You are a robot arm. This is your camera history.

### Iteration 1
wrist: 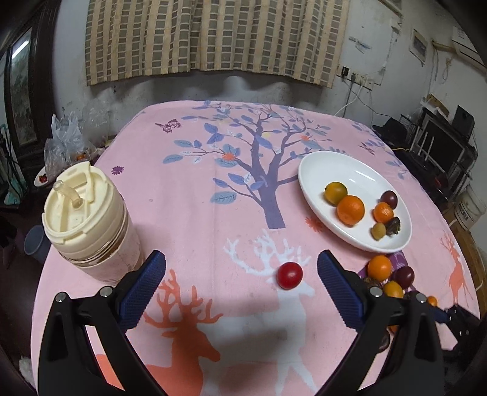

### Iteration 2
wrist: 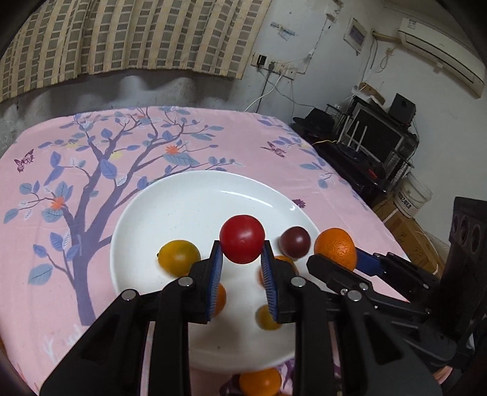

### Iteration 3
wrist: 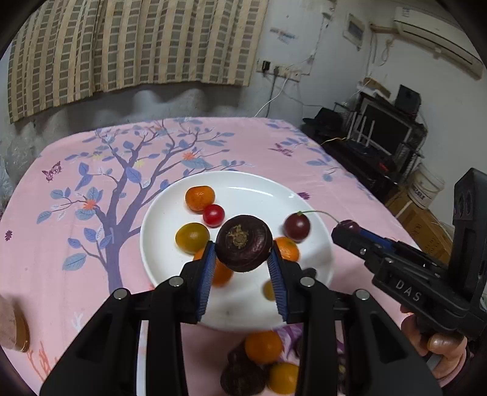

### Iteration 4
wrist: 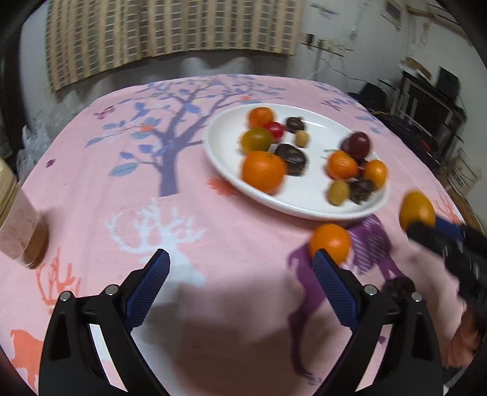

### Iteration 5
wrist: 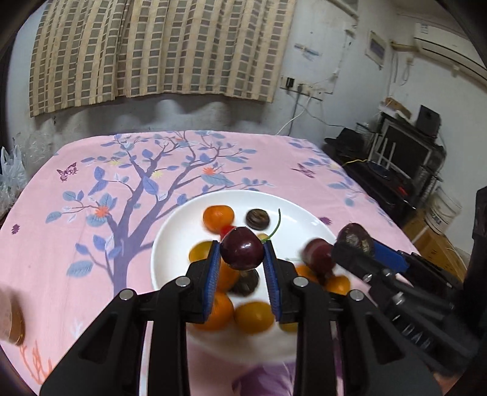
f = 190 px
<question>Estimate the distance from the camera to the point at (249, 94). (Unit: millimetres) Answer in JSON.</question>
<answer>{"answer_mm": 830}</answer>
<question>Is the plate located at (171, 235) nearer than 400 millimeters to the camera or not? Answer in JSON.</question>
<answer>{"answer": true}</answer>
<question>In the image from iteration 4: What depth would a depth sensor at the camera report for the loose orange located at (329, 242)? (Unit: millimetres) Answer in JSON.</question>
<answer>{"answer_mm": 133}</answer>
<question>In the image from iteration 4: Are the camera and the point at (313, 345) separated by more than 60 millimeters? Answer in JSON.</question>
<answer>{"answer": true}</answer>
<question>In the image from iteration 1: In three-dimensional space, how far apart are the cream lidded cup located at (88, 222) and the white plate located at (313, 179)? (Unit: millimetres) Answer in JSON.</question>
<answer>{"answer_mm": 334}</answer>
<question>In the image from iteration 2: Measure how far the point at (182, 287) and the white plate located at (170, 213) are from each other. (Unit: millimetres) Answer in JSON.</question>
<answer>{"answer_mm": 163}</answer>
